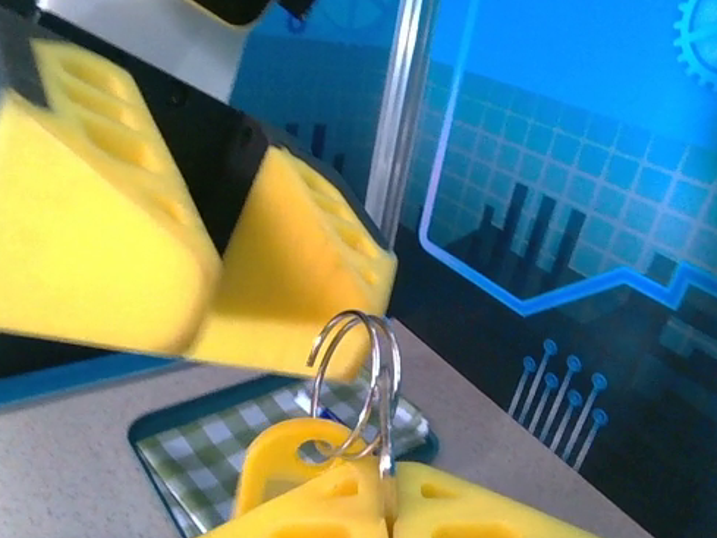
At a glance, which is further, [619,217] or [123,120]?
[619,217]

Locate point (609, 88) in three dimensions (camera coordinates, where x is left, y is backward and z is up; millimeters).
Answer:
(-267, -600, 192)

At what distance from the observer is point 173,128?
0.15 metres

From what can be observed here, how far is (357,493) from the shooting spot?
0.265 ft

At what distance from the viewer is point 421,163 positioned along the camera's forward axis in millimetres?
851

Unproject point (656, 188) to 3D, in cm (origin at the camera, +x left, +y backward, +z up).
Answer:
(-30.4, -57.1, 8.3)

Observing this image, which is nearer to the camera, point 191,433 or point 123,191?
point 123,191

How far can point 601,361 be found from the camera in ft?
2.11

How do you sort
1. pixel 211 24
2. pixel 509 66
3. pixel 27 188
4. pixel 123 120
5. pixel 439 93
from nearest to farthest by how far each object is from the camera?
pixel 27 188 < pixel 123 120 < pixel 211 24 < pixel 509 66 < pixel 439 93

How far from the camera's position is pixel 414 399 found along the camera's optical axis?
2.512ft

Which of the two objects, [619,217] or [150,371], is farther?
[150,371]

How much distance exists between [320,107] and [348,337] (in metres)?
0.72

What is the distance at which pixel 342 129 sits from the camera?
0.82 m

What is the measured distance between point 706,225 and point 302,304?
0.54 metres

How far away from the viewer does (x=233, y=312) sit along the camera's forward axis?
0.14 metres

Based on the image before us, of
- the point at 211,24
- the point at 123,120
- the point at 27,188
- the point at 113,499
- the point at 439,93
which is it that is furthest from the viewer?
the point at 439,93

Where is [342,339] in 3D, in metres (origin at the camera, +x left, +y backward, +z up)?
(0.003, -0.108, -0.013)

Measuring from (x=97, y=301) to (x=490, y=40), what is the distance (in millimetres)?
729

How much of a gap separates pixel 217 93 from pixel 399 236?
0.76 metres

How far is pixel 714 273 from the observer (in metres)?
0.53

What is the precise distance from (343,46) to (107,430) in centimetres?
55.1

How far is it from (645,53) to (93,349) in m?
0.73

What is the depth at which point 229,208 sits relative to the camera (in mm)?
150
